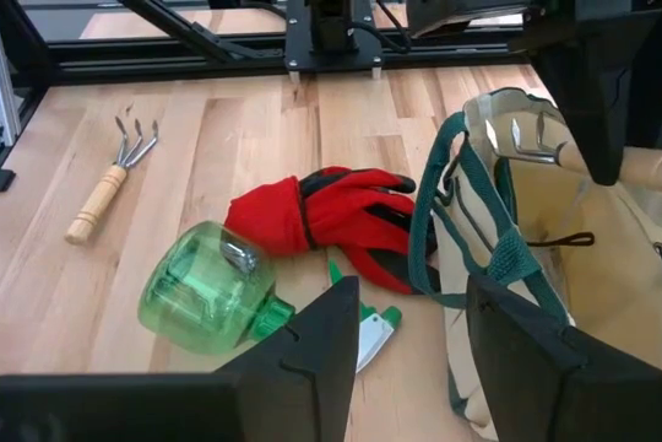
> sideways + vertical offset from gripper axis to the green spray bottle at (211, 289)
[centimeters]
12.0 centimeters left / 7.7 centimeters down.
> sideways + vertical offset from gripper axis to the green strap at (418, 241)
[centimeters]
1.7 centimeters right / 5.0 centimeters down.
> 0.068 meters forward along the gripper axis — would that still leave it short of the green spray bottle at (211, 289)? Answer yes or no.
Yes.
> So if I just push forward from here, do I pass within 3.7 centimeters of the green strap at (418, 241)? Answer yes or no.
No.
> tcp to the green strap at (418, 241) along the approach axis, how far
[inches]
6.0 inches.
